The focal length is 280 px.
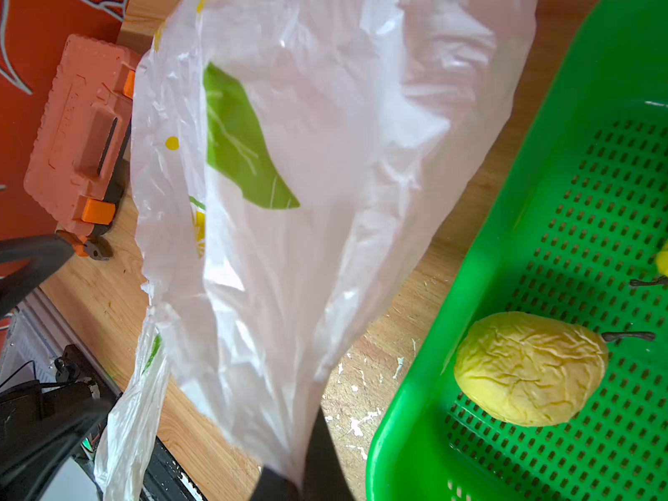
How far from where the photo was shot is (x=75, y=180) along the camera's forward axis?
37.4 centimetres

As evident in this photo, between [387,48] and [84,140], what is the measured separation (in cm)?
49.8

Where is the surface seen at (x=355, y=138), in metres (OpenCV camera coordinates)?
(0.005, -0.030, 0.082)

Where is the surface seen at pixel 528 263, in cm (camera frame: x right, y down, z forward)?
(15.5, 1.0, 24.7)

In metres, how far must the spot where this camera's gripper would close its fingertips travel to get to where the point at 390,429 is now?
0.113

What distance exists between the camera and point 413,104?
7.8 cm

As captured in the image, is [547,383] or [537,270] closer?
[547,383]

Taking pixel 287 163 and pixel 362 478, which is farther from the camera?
pixel 362 478

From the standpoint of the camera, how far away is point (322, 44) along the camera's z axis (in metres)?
0.084

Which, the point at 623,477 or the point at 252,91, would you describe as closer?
the point at 252,91

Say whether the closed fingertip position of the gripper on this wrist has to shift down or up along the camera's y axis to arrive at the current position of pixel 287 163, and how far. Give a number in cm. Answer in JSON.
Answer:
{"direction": "up", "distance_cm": 7.2}

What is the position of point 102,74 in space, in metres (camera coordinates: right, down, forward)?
(-0.338, -0.239, 0.365)

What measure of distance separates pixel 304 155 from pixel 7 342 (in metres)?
0.834

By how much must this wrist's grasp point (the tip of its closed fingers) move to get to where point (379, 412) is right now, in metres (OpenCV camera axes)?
(0.052, 0.097, 0.185)

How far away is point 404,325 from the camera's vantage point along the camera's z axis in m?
0.277

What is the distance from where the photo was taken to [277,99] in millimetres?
81

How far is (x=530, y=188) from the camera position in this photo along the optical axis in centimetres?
17.0

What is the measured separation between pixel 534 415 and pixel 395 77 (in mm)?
204

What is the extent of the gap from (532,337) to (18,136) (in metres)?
0.745

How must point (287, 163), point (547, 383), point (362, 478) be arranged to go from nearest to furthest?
point (287, 163) → point (547, 383) → point (362, 478)

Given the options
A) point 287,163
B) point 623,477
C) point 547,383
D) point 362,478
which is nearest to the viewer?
point 287,163

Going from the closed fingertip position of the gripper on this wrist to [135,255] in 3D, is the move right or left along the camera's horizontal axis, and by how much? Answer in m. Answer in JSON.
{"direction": "left", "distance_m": 0.302}

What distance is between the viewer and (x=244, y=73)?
81mm

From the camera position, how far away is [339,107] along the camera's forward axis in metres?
0.083

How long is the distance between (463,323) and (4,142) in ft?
2.320

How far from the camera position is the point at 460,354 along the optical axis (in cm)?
21.6
